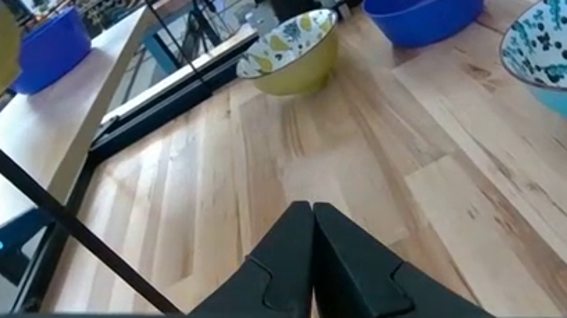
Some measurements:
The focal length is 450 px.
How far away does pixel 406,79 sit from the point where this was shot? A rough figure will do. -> The depth is 41 cm.
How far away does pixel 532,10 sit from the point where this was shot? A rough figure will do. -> The depth is 29 cm.
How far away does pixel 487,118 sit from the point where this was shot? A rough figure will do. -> The depth is 32 cm.
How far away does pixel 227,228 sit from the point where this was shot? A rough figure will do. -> The depth is 38 cm.
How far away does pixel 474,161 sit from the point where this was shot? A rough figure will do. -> The depth is 30 cm.
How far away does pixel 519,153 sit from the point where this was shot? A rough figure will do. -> The depth is 28 cm.
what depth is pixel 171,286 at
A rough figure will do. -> About 36 cm.
